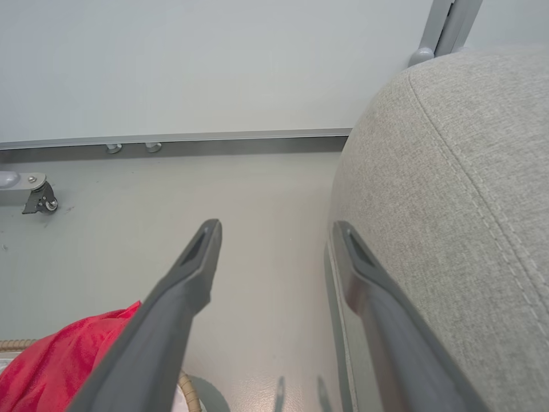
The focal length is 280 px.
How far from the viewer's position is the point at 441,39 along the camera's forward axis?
1.512 feet

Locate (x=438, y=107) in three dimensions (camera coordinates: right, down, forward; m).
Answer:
(0.116, -0.069, 0.199)

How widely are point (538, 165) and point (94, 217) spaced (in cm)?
66.3

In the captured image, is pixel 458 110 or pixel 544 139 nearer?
pixel 544 139

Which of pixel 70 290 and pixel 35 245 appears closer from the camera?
pixel 70 290

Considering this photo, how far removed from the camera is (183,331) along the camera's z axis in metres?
0.073

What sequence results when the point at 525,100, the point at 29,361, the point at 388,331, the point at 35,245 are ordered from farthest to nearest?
the point at 35,245 → the point at 29,361 → the point at 525,100 → the point at 388,331

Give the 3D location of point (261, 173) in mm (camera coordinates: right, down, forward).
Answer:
(-29, -72, 622)

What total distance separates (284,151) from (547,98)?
52.4 centimetres

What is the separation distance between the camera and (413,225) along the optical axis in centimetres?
17.5

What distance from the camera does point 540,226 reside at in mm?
128

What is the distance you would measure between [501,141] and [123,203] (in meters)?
0.620

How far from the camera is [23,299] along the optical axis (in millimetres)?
460

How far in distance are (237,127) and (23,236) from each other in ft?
1.598

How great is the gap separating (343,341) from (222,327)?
0.179m

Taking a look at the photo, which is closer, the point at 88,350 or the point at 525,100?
the point at 525,100

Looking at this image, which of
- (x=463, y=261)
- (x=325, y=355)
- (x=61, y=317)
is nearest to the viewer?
(x=463, y=261)

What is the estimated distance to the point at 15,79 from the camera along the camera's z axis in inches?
19.45

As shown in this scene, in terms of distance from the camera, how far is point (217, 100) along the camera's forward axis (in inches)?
21.27

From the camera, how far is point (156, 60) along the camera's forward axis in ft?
1.570

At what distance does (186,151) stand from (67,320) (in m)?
0.416

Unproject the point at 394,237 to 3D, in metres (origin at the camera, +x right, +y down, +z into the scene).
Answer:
(0.079, 0.021, 0.188)

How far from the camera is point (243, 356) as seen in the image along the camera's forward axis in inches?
15.57
